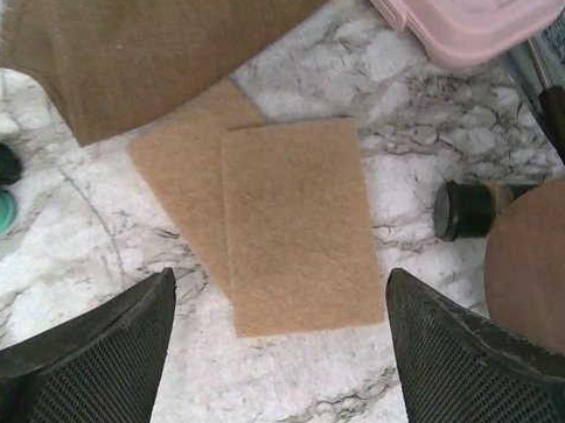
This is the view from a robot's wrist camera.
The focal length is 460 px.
What's the depth to pixel (305, 394), in centimeters? A rough figure will do. Leave out the unit.
30
Depth of pixel (454, 113) minus depth of pixel (306, 297), in centimeters? A rough figure will do. Leave out the unit.
5
Depth reading at pixel (100, 227), in centimeters? A rough figure will do. Leave out the unit.
34
how far between pixel (371, 218) and pixel (306, 297)
[centimeters] A rough figure will do. Leave out the unit.
7
What's the z-distance of pixel (371, 218) from the camera, in centimeters? A rough figure will do. Leave out the unit.
31
Which object, pixel (107, 6) or pixel (77, 325), has more distance to the camera?
pixel (107, 6)
What's the 3D distance pixel (305, 394) to pixel (454, 113), in centimeters? A rough figure will do. Leave out the unit.
23
Work out how far pixel (100, 227) is from pixel (77, 325). [centimeters] A rough figure will do. Leave out the unit.
26
